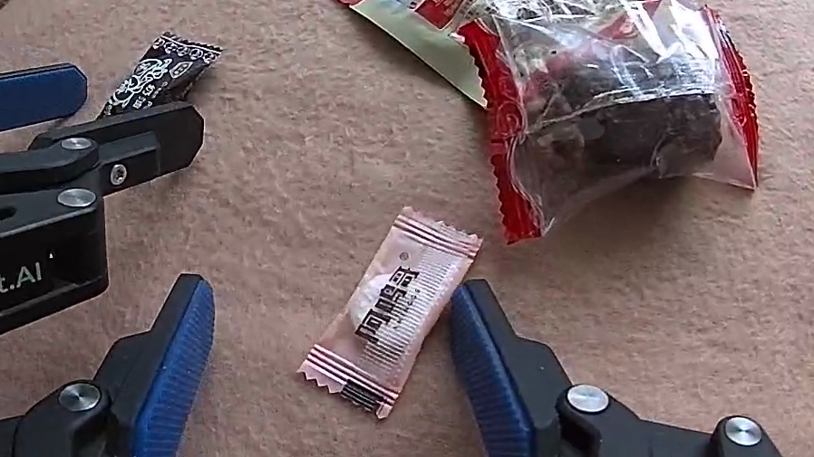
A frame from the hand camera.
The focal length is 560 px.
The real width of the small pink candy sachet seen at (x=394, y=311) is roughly 2.0 cm.
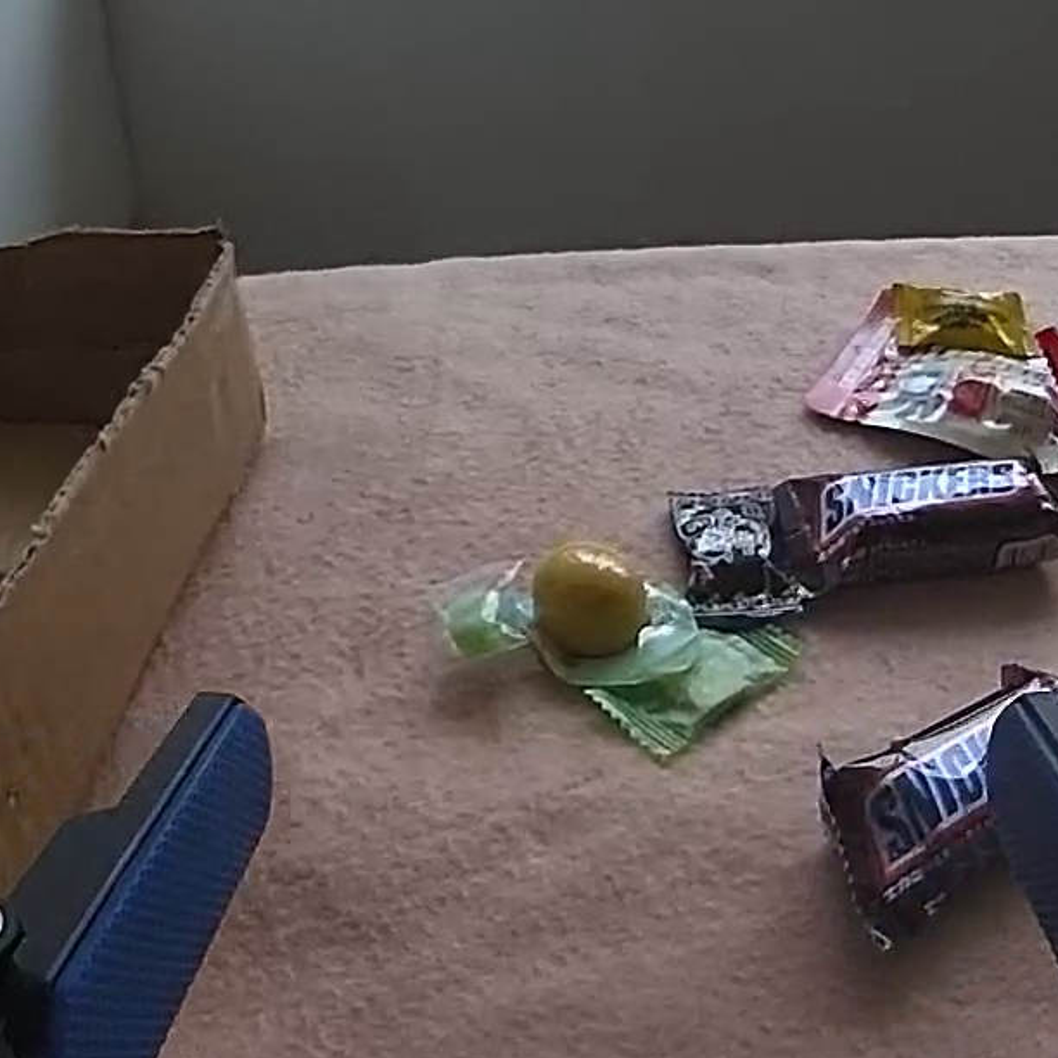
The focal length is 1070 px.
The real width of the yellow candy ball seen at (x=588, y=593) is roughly 2.7 cm.
